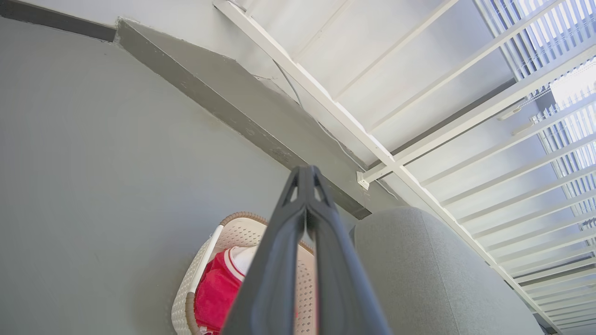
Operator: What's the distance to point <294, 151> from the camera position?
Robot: 793 mm
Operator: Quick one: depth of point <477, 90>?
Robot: 874 mm
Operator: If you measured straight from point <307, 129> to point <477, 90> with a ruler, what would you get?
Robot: 689 mm
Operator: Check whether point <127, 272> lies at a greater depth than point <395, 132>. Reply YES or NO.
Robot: NO
